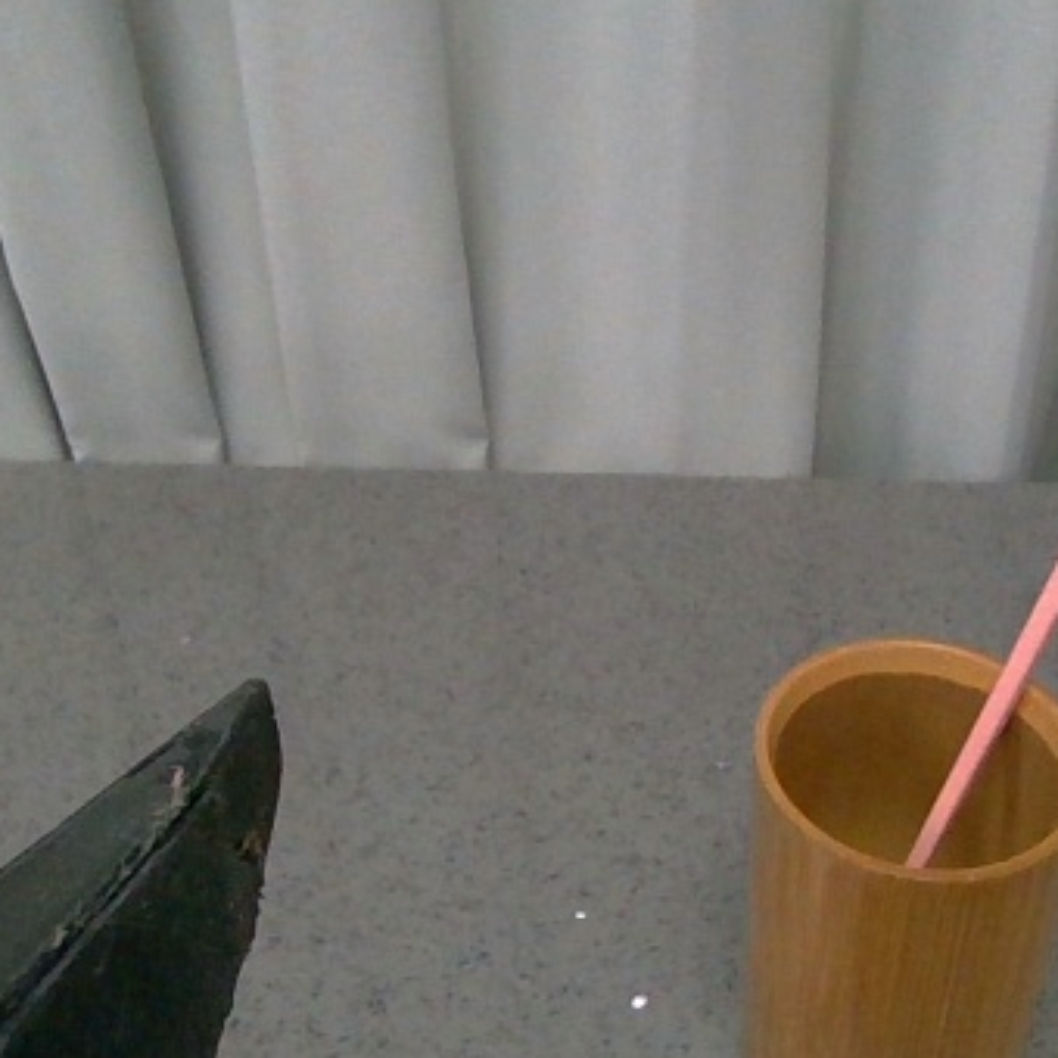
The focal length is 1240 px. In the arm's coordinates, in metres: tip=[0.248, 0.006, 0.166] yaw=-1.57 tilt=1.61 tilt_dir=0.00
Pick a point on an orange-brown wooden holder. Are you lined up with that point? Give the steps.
Orange-brown wooden holder: pixel (897, 978)
Going straight down, the gripper lands: below the image
Gap right in the image ≈ 0.042 m
Gap up in the image ≈ 0.122 m
Image right, in the arm's axes = (cos(yaw), sin(yaw)) = (cos(-1.57), sin(-1.57)) = (0.001, -1.000)
Image up, in the arm's axes = (-sin(yaw), cos(yaw)) = (1.000, 0.001)
Move = gap right × image right + gap up × image up = 0.042 × (0.001, -1.000) + 0.122 × (1.000, 0.001) = (0.122, -0.042) m
New position = tip + move = (0.248, 0.006) + (0.122, -0.042) = (0.370, -0.036) m
Length of the move = √(0.122² + (-0.042)²) = 0.129 m
Lined up (within 0.02 m)? 0.129 ≥ 0.02, so no
